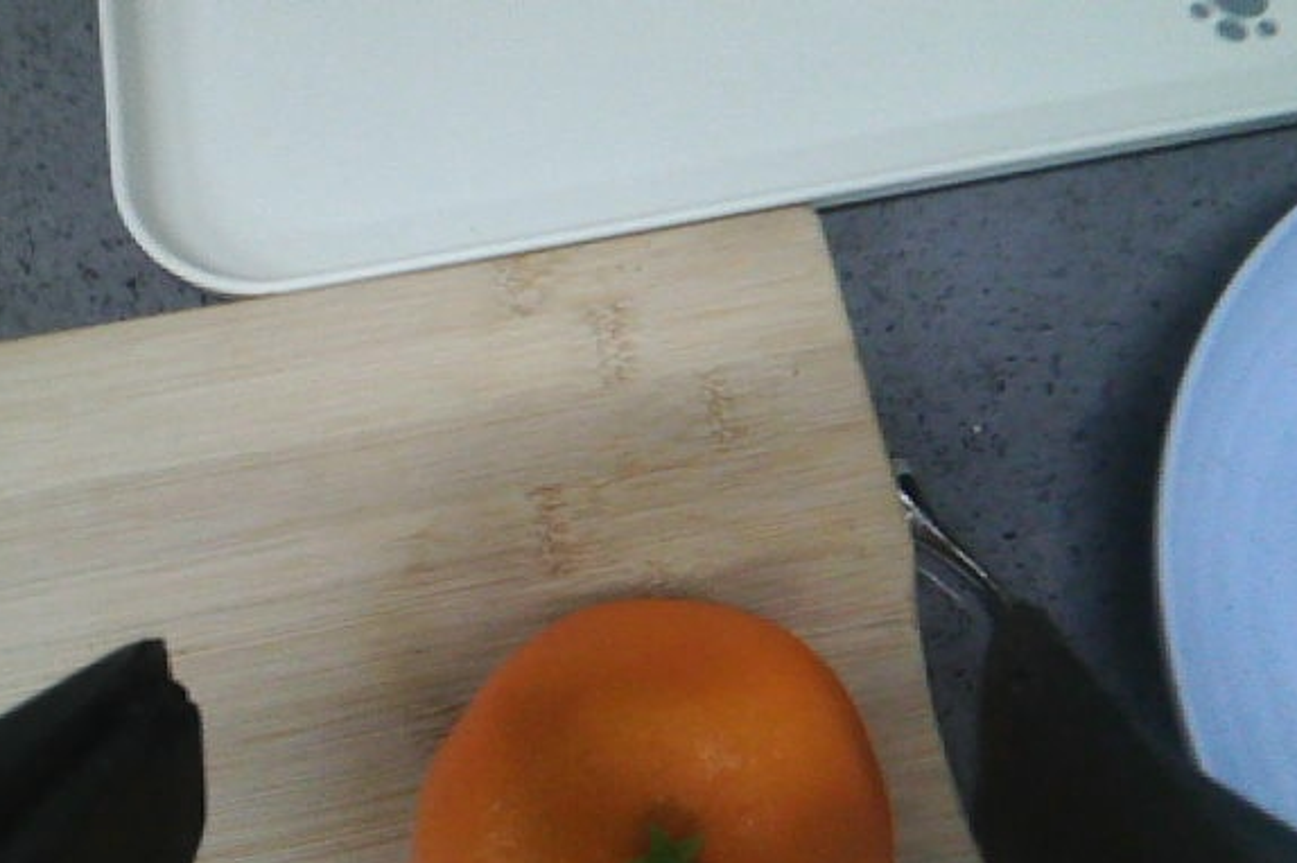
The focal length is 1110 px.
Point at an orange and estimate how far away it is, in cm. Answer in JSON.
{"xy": [651, 837], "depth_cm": 15.3}
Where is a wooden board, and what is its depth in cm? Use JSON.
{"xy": [340, 491], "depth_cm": 22.4}
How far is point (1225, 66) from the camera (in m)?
0.267
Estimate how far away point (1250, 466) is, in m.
0.236
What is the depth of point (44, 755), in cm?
8.0
